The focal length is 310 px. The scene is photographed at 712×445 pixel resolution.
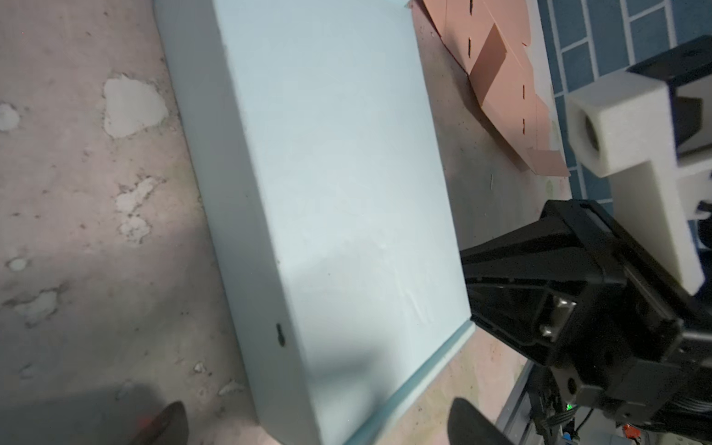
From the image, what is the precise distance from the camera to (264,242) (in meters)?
0.087

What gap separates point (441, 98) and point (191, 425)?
0.841 feet

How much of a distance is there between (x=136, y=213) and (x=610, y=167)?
182 millimetres

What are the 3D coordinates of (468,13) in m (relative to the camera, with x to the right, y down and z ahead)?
(0.104, -0.186, 0.320)

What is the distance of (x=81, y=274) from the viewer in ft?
0.261

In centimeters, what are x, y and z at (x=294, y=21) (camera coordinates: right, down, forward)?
(-2.1, -6.1, 10.1)

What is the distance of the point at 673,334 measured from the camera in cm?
13.8

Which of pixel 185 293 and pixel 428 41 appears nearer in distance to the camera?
pixel 185 293

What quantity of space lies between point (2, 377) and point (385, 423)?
108 millimetres

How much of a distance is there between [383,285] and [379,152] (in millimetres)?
49

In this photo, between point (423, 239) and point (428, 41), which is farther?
point (428, 41)

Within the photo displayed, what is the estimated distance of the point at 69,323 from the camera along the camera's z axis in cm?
7.6

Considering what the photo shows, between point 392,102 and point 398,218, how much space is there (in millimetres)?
47

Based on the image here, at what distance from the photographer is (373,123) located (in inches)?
4.97

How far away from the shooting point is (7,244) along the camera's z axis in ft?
0.227

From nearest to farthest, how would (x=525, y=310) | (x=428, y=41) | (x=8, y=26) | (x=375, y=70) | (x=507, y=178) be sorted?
(x=8, y=26) < (x=375, y=70) < (x=525, y=310) < (x=428, y=41) < (x=507, y=178)

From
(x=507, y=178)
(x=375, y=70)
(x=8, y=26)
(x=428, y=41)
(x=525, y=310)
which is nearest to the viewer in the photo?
(x=8, y=26)

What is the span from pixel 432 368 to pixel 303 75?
0.114m

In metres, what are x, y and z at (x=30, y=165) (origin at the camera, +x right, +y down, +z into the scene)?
(-0.090, -0.015, 0.075)

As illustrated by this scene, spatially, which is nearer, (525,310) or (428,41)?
(525,310)

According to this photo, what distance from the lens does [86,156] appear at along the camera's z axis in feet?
0.276

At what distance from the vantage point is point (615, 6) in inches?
21.78

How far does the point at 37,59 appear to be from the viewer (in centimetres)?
7.9
